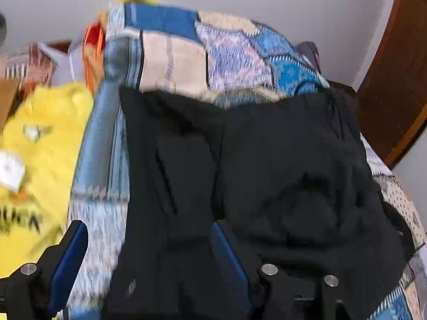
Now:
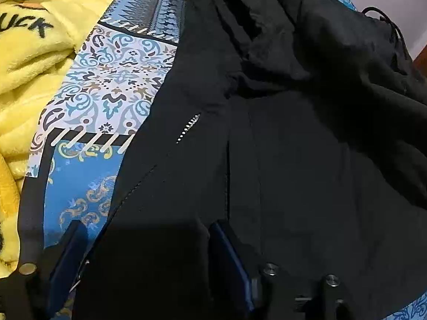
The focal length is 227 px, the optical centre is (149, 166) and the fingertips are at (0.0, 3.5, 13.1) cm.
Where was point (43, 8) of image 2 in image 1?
[30, 196]
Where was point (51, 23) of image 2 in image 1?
[40, 214]
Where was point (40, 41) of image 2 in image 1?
[39, 237]
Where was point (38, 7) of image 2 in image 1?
[26, 196]
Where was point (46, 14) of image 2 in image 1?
[34, 204]
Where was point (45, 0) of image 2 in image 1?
[28, 181]
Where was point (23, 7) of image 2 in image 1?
[17, 201]
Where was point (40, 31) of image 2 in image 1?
[36, 227]
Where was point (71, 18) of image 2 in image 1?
[51, 201]
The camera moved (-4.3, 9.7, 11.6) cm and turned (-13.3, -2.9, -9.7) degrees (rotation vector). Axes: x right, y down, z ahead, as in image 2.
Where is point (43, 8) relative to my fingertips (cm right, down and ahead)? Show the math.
Match in image 1: (30, 196)
Lens distortion: too large to triangulate
Depth by eye ≈ 15.3 cm
Right of the camera ≈ -9.6 cm
Down from the camera ≈ -14.4 cm
From the fingertips = (right, down, depth) - fingertips = (-9.6, -14.4, 15.3) - (0.0, 3.5, 13.1) = (-9.6, -17.9, 2.2) cm
Between the fingers? no
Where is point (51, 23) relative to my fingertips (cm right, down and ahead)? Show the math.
Match in image 1: (40, 214)
Lens distortion: too large to triangulate
Depth by eye ≈ 14.7 cm
Right of the camera ≈ -8.1 cm
Down from the camera ≈ -11.8 cm
From the fingertips = (right, down, depth) - fingertips = (-8.1, -11.8, 14.7) - (0.0, 3.5, 13.1) = (-8.1, -15.3, 1.6) cm
Between the fingers? no
